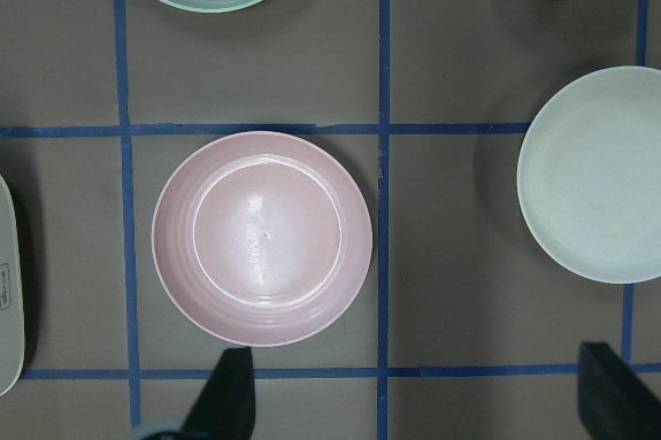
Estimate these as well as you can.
Only counting the approach direction, the pink plate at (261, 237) is forward of the fingertip plane by 34 cm.
With respect to the fingers, the pink plate is located on the left.
